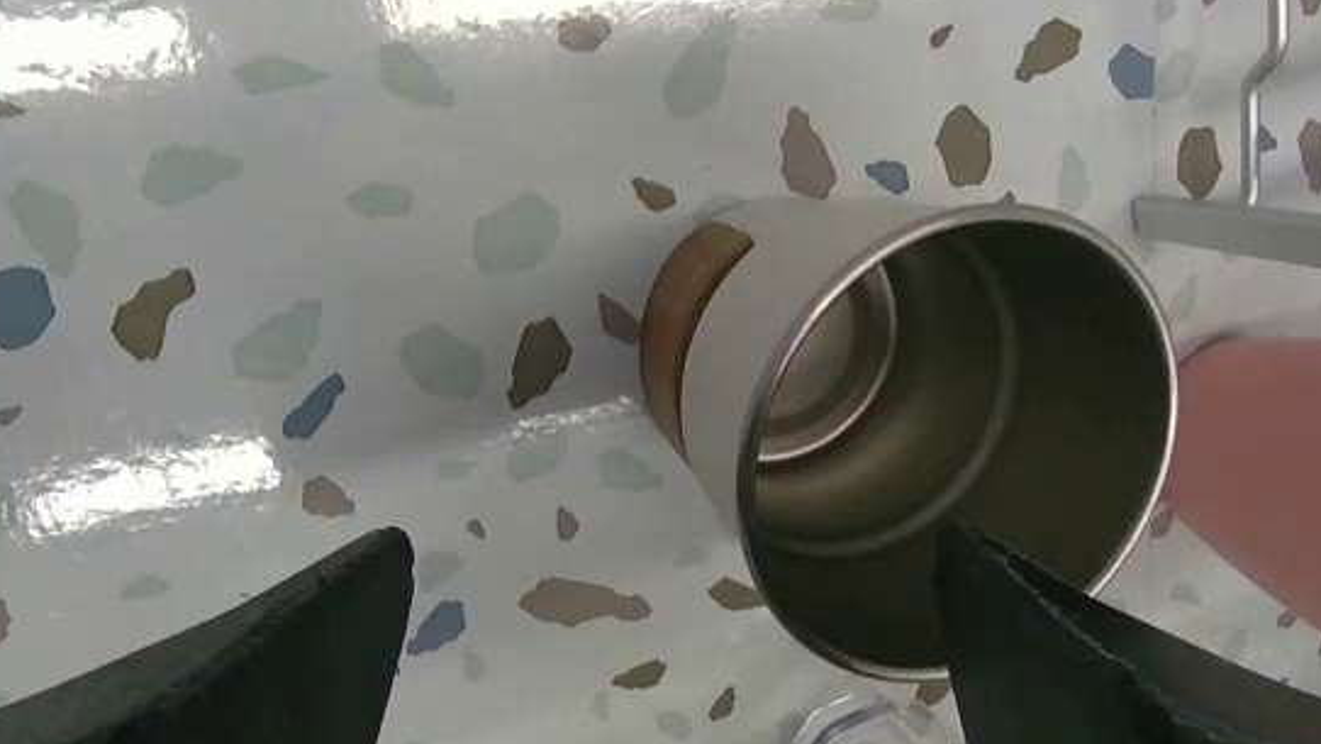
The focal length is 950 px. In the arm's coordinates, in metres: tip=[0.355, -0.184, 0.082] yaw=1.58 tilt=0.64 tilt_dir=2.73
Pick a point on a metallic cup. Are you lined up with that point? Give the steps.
Metallic cup: pixel (871, 374)
Where the gripper would land if lowered vertically: (593, 415)
Gap right in the image ≈ 0.065 m
Gap up in the image ≈ 0.006 m
Image right, in the arm's axes = (cos(yaw), sin(yaw)) = (cos(1.58), sin(1.58)) = (-0.009, 1.000)
Image up, in the arm's axes = (-sin(yaw), cos(yaw)) = (-1.000, -0.009)
Move = gap right · image right + gap up · image up = 0.065 · (-0.009, 1.000) + 0.006 · (-1.000, -0.009) = (-0.007, 0.065) m
New position = tip + move = (0.355, -0.184) + (-0.007, 0.065) = (0.348, -0.119) m
Length of the move = √((-0.007)² + 0.065²) = 0.065 m
Lined up (within 0.02 m)? 0.065 ≥ 0.02, so no
